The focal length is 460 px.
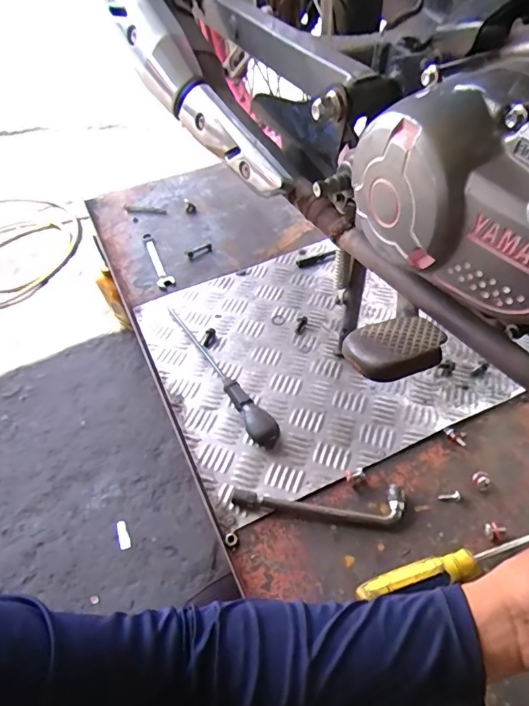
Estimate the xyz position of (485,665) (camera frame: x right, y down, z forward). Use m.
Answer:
(0.150, 0.211, 0.314)

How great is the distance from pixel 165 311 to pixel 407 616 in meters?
0.52

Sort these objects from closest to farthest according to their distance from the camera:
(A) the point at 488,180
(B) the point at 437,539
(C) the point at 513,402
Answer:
(A) the point at 488,180, (B) the point at 437,539, (C) the point at 513,402

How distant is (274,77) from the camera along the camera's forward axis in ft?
2.40

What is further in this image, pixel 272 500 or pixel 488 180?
pixel 272 500

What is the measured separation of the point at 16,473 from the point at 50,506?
0.12 m

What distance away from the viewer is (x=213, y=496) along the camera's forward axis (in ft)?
1.69

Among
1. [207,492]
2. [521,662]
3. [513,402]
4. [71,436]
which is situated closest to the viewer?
[521,662]

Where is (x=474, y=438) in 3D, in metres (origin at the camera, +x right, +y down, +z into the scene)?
(0.248, 0.101, 0.546)

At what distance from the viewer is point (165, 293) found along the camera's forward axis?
75.3 cm

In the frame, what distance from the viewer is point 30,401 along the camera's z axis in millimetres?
1149

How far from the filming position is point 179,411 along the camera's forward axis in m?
0.60

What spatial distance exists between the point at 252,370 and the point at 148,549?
488 millimetres

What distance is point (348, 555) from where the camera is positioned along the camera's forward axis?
464mm

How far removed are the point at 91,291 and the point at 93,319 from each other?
0.10 meters

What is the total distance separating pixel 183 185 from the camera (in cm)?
100.1

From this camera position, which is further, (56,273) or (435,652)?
(56,273)

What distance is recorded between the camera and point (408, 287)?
39.2 cm

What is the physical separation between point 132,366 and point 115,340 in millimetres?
94

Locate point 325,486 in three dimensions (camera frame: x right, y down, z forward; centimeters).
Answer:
(6.8, 14.8, 51.5)

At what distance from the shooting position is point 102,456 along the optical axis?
1.05m

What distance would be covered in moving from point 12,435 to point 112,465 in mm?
276

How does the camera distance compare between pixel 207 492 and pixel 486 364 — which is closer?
pixel 207 492
